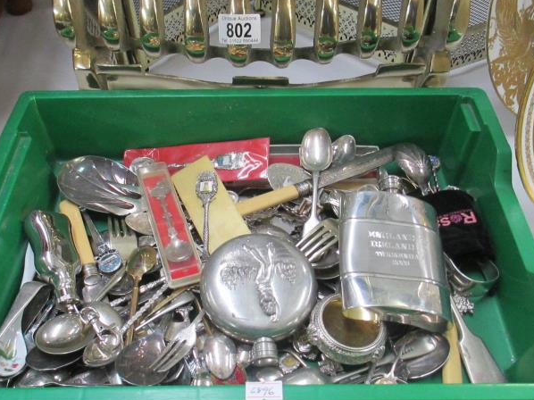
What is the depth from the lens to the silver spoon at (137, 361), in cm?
49.7
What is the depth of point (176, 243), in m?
0.571
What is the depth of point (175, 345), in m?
0.503
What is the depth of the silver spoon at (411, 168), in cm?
64.6
